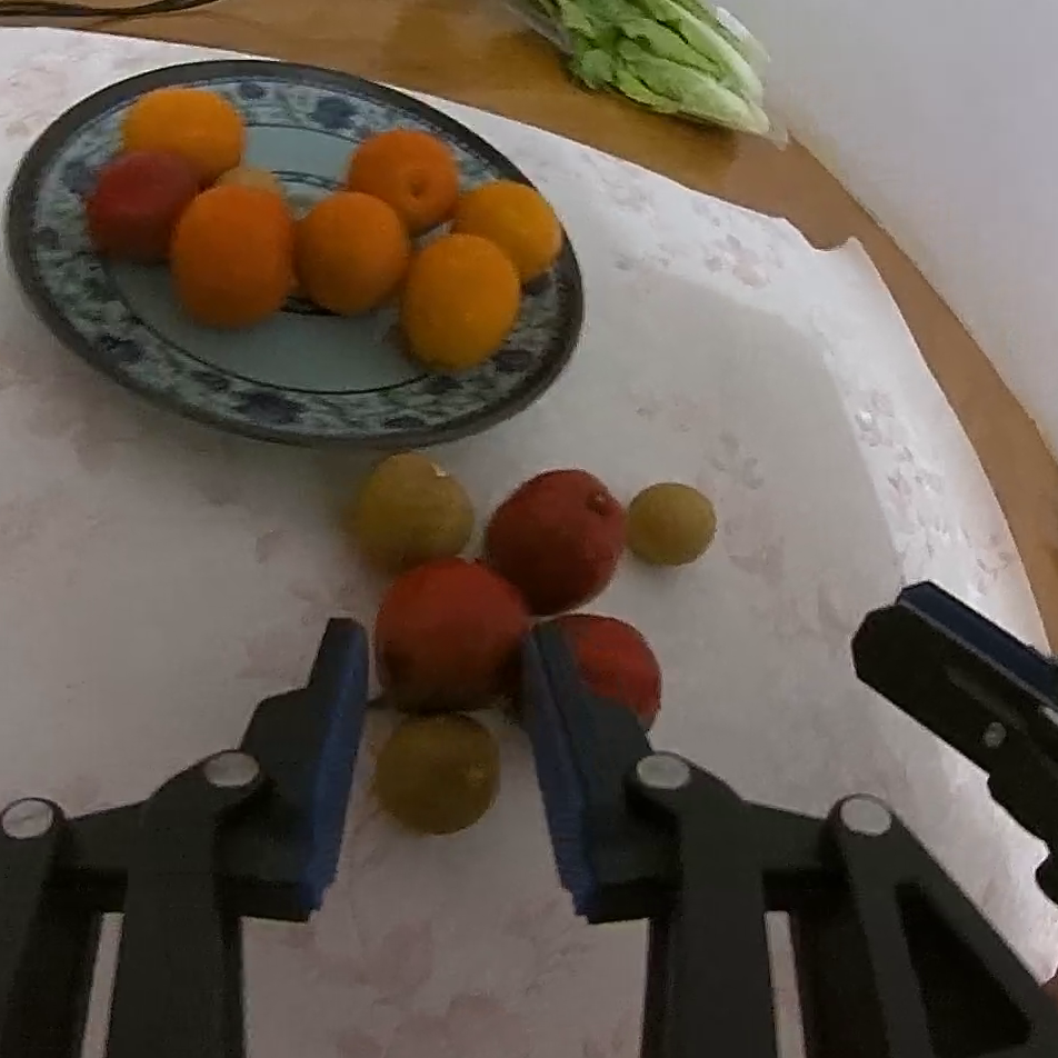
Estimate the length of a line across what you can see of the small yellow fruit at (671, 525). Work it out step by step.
Physical size ≈ 2.3 cm
Opposite edges: (671, 482), (671, 566)
Size in pixels = 566 - 482 = 84 px
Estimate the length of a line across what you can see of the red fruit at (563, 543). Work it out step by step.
Physical size ≈ 2.9 cm
Opposite edges: (515, 491), (603, 586)
Size in pixels = √((603 - 515)² + (586 - 491)²) = 129 px
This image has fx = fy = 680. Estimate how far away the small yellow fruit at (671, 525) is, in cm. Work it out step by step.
Depth = focal length · physical size / size in pixels = 680 · 2.3 / 84 = 18.6 cm
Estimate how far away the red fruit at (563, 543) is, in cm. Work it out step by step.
Depth = focal length · physical size / size in pixels = 680 · 2.9 / 129 = 15.3 cm
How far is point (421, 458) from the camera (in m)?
0.148
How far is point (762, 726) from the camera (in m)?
0.170
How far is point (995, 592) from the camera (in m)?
0.251
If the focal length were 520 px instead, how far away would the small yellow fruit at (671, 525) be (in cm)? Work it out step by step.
Depth = focal length · physical size / size in pixels = 520 · 2.3 / 84 = 14.2 cm
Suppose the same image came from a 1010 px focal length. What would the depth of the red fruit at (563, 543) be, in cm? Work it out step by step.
Depth = focal length · physical size / size in pixels = 1010 · 2.9 / 129 = 22.7 cm
